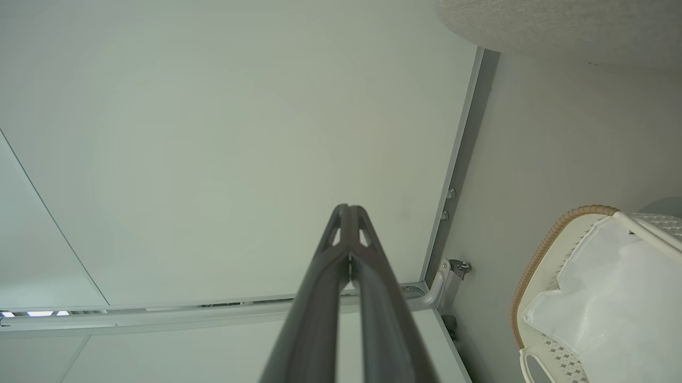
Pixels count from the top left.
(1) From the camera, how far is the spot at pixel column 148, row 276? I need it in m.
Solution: 0.878
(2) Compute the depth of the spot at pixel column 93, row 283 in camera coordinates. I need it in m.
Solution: 0.850
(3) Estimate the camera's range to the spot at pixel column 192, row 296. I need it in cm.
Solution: 95.8
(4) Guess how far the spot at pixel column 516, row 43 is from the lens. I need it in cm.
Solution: 27.7
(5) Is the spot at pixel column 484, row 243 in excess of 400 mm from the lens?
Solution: Yes
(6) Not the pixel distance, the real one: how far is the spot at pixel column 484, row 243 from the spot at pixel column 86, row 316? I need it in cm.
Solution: 135.2
